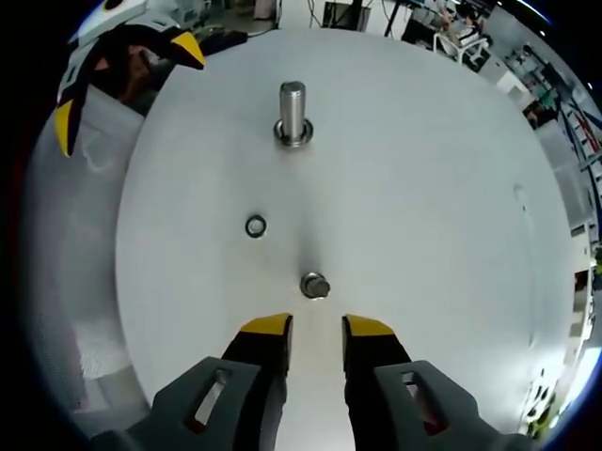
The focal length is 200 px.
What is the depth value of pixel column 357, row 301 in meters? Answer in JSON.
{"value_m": 0.145}

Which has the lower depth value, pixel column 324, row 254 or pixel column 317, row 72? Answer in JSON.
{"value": "pixel column 324, row 254"}

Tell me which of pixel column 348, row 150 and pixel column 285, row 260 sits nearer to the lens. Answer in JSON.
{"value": "pixel column 285, row 260"}

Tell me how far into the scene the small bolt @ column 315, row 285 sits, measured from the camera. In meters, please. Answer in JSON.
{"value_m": 0.136}

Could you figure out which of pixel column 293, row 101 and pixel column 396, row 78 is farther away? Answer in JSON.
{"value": "pixel column 396, row 78"}

